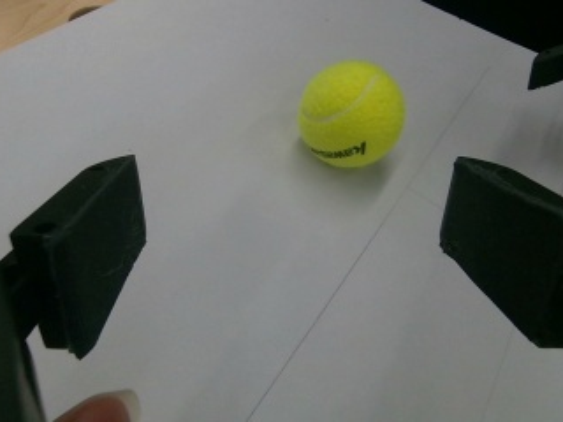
Quick one: is the tennis ball under 4.1 inches wide? Write 1 for yes and 0 for no.
Answer: 1
Depth to the tennis ball, please. In inches, please.
Answer: 8.5
